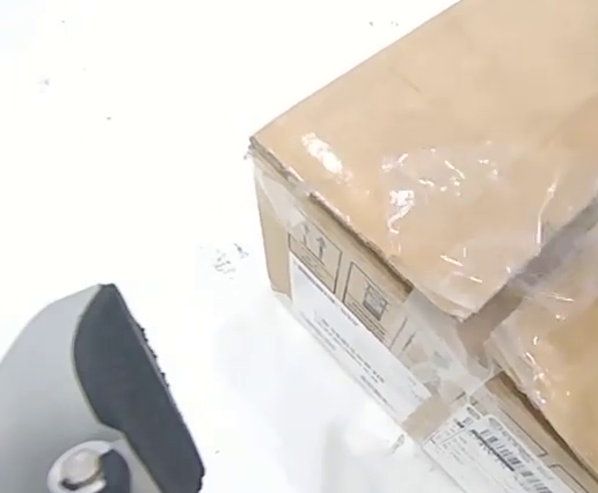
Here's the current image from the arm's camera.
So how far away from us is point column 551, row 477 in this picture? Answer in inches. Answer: Approximately 8.1 inches.
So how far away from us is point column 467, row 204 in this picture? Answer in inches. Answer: Approximately 8.9 inches.
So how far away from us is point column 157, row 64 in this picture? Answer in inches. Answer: Approximately 18.5 inches.
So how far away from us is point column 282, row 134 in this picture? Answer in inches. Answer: Approximately 9.5 inches.
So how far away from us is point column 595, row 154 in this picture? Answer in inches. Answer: Approximately 9.3 inches.
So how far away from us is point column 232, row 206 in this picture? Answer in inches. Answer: Approximately 16.4 inches.
